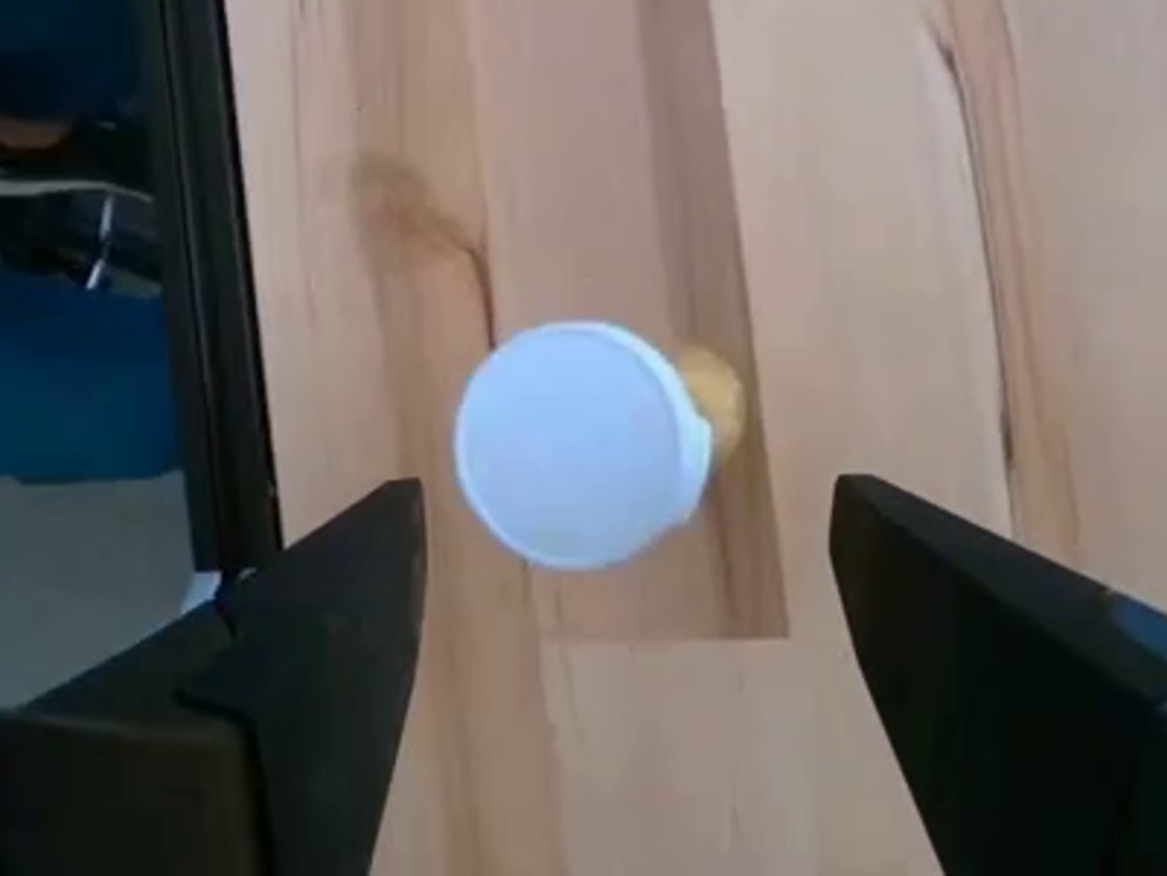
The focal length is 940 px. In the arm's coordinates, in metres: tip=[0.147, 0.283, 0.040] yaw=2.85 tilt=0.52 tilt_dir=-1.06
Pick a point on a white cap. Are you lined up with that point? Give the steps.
White cap: pixel (583, 429)
Going straight down, the gripper lands at: (645, 512)
Gap right in the picture ≈ -0.003 m
Gap up in the picture ≈ 0.011 m
Picture right, in the arm's axes = (cos(yaw), sin(yaw)) = (cos(2.85), sin(2.85)) = (-0.958, 0.287)
Picture up, in the arm's axes = (-sin(yaw), cos(yaw)) = (-0.287, -0.958)
Move = gap right * picture right + gap up * picture up = -0.003 * (-0.958, 0.287) + 0.011 * (-0.287, -0.958) = (0.000, -0.011) m
Target = tip + move = (0.147, 0.283) + (0.000, -0.011) = (0.147, 0.272) m
Distance to move = sqrt(0.000^2 + (-0.011)^2) = 0.011 m
Lined up (within 0.02 m)? 0.011 < 0.02, so yes
